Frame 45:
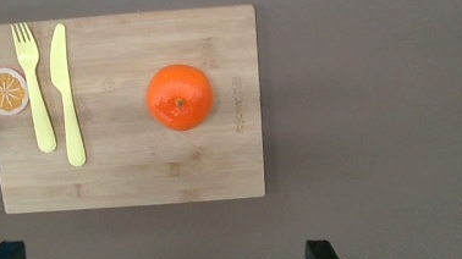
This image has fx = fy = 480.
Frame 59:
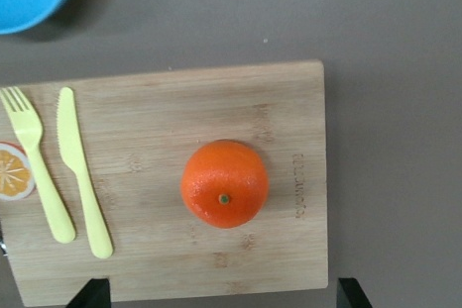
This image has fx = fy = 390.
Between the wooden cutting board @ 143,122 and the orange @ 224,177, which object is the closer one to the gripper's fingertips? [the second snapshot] the orange
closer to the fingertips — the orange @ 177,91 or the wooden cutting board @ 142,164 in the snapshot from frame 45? the orange
